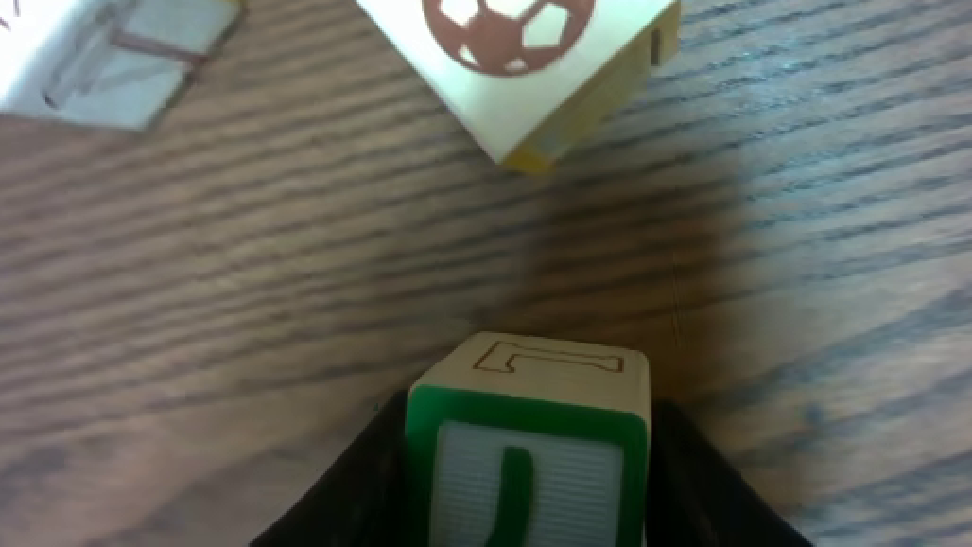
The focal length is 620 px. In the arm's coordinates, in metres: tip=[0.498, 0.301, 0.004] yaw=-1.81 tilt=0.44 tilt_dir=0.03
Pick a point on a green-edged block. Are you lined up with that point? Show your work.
Green-edged block: at (528, 385)
Spot straight below the gripper: (552, 429)
Error right in the image ~ 0.000 m
Error up in the image ~ 0.012 m
Image right, in the arm's axes = (cos(yaw), sin(yaw)) = (cos(-1.81), sin(-1.81)) = (-0.237, -0.972)
Image up, in the arm's axes = (-sin(yaw), cos(yaw)) = (0.972, -0.237)
Move = error right * image right + error up * image up = 0.000 * (-0.237, -0.972) + 0.012 * (0.972, -0.237) = (0.012, -0.003) m
Goal = tip + move = (0.498, 0.301) + (0.012, -0.003) = (0.510, 0.298) m
Distance to move = sqrt(0.012**2 + (-0.003)**2) = 0.012 m
Lined up (within 0.02 m)? 0.012 < 0.02, so yes
